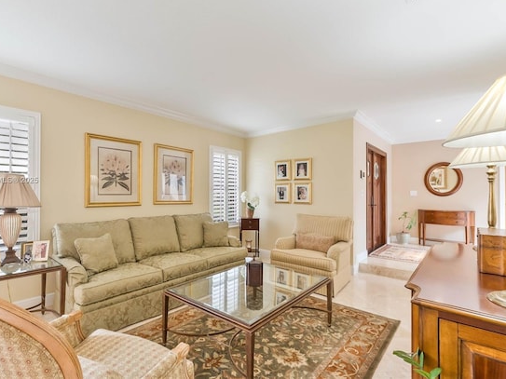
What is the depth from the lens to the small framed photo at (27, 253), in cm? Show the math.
Edges: (27, 241), (25, 262)
Actual span across the view ≈ 21.0 cm
Span in the image = √((27 - 25)² + (262 - 241)²) = 21 px
Focal length ≈ 260 px
Depth = focal length × actual span / span in the image = 260 × 21.0 / 21 = 260.0 cm
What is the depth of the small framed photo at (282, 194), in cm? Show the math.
Edges: (282, 182), (282, 203)
Actual span across the view ≈ 37.7 cm
Span in the image = 203 - 182 = 21 px
Depth = focal length × actual span / span in the image = 260 × 37.7 / 21 = 466.8 cm
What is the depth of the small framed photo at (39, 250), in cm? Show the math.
Edges: (41, 240), (41, 261)
Actual span across the view ≈ 20.6 cm
Span in the image = 261 - 240 = 21 px
Depth = focal length × actual span / span in the image = 260 × 20.6 / 21 = 255.0 cm
